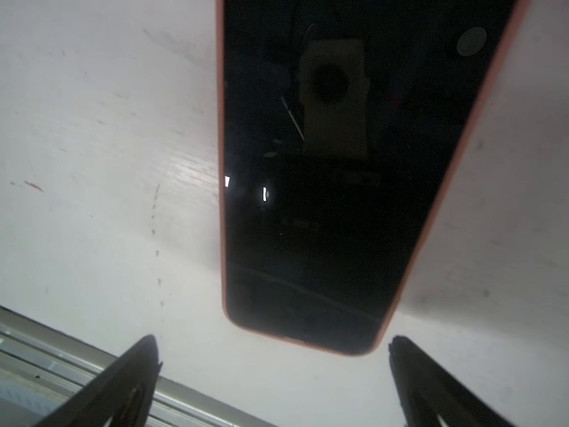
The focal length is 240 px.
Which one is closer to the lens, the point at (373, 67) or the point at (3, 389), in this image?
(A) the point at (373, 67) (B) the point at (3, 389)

A

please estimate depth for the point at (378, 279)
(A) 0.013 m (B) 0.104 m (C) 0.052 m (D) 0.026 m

B

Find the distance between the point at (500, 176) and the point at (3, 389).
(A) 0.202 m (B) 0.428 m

B

